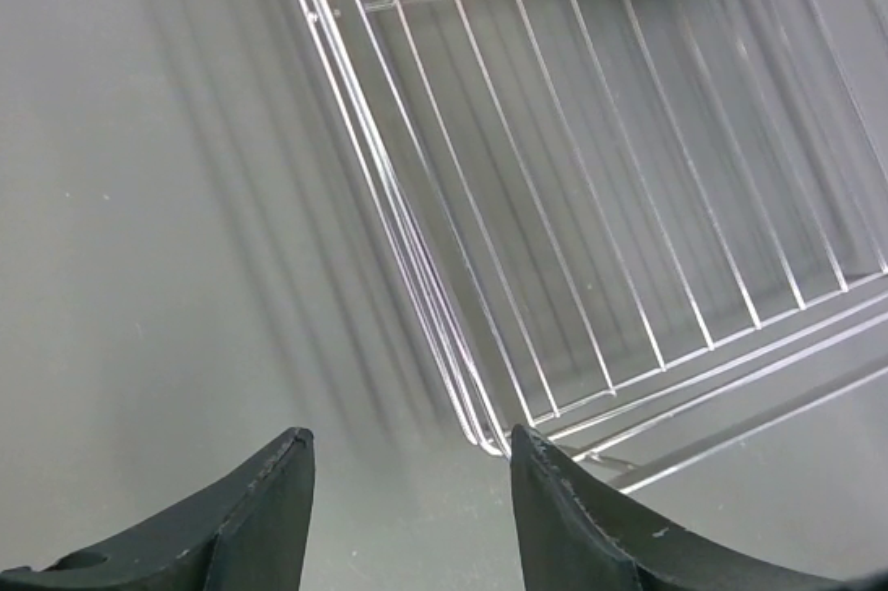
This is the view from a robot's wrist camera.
Straight-line range from the fingertips to the dish rack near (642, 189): 24 cm.
